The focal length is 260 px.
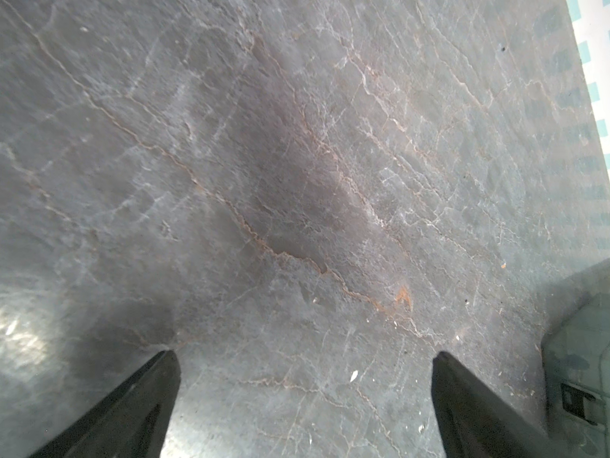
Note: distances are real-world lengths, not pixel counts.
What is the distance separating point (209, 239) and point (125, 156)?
0.146ft

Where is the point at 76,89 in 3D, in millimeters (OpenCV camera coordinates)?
(-85, -48, 92)

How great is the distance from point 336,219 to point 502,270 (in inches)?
7.81

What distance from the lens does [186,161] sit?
0.362 ft

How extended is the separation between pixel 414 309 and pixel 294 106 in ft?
0.493

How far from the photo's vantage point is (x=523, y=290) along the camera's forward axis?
267 mm

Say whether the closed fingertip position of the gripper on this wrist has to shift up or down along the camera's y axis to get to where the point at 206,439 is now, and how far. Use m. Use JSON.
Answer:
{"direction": "down", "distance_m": 0.039}

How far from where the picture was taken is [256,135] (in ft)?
0.413

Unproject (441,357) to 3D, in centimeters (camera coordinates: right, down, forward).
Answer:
(4.8, 4.2, 9.2)

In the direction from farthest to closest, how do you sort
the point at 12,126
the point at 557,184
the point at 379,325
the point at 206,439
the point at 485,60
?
the point at 557,184 → the point at 485,60 → the point at 379,325 → the point at 206,439 → the point at 12,126

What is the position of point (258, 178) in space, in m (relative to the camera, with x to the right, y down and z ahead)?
(-0.023, -0.024, 0.127)

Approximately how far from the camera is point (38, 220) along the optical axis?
8.8 cm

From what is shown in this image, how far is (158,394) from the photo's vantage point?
9.0 centimetres

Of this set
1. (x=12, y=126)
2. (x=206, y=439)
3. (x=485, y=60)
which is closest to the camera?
(x=12, y=126)

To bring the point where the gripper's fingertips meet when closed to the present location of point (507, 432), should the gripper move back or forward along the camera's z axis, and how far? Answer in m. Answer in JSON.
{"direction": "back", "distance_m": 0.032}

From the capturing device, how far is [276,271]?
13.2cm

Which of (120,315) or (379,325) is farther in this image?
(379,325)

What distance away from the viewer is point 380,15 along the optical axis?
16.8cm

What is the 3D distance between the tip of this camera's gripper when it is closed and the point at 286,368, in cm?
4.5

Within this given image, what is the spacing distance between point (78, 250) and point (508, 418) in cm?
14.2

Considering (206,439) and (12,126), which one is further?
(206,439)

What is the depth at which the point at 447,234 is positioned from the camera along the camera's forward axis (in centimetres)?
20.4

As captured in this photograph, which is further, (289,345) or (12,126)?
(289,345)

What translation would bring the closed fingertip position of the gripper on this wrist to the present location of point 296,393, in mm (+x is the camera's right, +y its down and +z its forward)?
(-3, 33, 43)

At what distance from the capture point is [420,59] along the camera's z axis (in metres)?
0.187

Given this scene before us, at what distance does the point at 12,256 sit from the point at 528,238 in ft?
1.256

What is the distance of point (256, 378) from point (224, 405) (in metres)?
0.017
